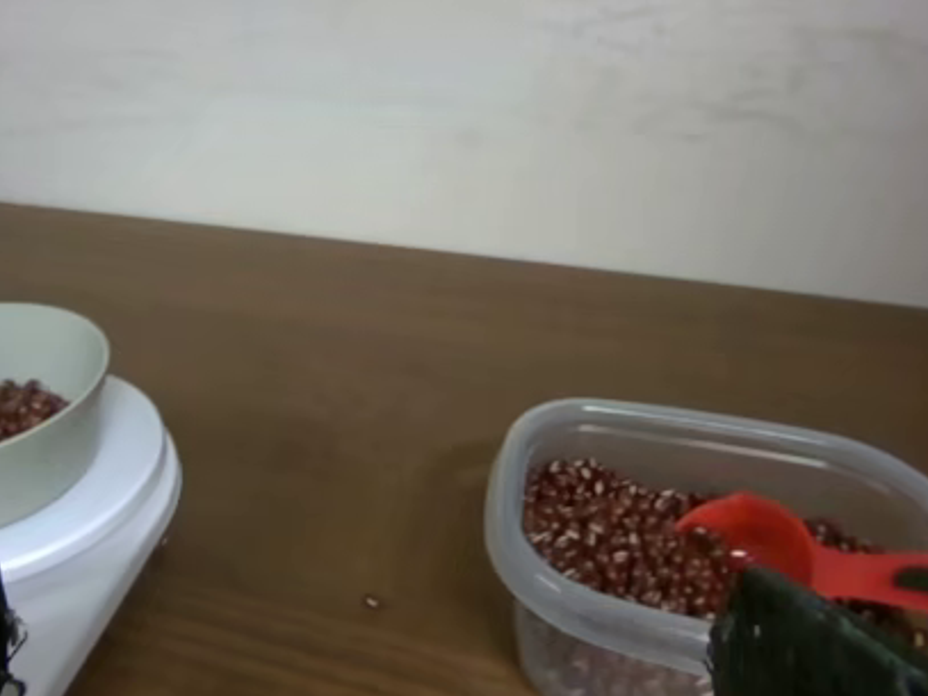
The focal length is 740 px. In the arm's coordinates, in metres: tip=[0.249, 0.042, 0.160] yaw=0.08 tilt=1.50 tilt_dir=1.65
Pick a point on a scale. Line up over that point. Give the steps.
Scale: at (71, 553)
Spot straight below the gripper: below the picture
Gap right in the picture ≈ -0.117 m
Gap up in the picture ≈ 0.142 m
Picture right, in the arm's axes = (cos(yaw), sin(yaw)) = (cos(0.08), sin(0.08)) = (0.997, 0.080)
Picture up, in the arm's axes = (-sin(yaw), cos(yaw)) = (-0.080, 0.997)
Move = gap right × picture right + gap up × picture up = -0.117 × (0.997, 0.080) + 0.142 × (-0.080, 0.997) = (-0.128, 0.132) m
Target = tip + move = (0.249, 0.042) + (-0.128, 0.132) = (0.121, 0.174) m
Distance to move = √((-0.128)² + 0.132²) = 0.184 m
Lined up already (within 0.02 m)? 0.184 ≥ 0.02, so no
